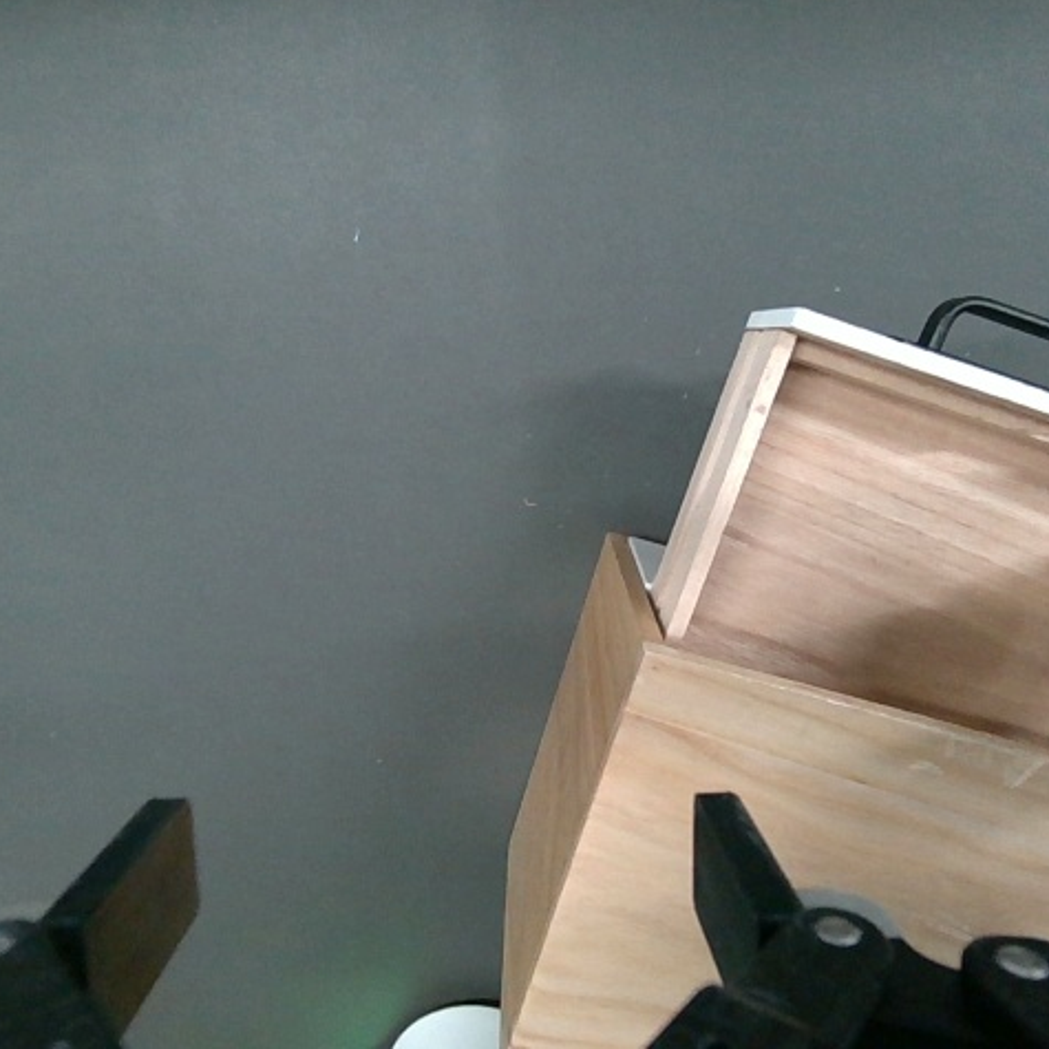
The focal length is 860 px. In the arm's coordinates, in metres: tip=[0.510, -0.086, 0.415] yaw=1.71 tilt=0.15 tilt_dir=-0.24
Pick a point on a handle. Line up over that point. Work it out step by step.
Handle: pixel (992, 310)
Going straight down, the gripper lands at: (520, 479)
Offset right in the picture ≈ 0.229 m
Offset up in the picture ≈ 0.102 m
Picture right, in the arm's axes = (cos(yaw), sin(yaw)) = (cos(1.71), sin(1.71)) = (-0.139, 0.990)
Picture up, in the arm's axes = (-sin(yaw), cos(yaw)) = (-0.990, -0.139)
Move = offset right · picture right + offset up · picture up = 0.229 · (-0.139, 0.990) + 0.102 · (-0.990, -0.139) = (-0.133, 0.213) m
New position = tip + move = (0.510, -0.086) + (-0.133, 0.213) = (0.377, 0.127) m
Length of the move = √((-0.133)² + 0.213²) = 0.251 m
Already lined up (within 0.02 m)? 0.251 ≥ 0.02, so no
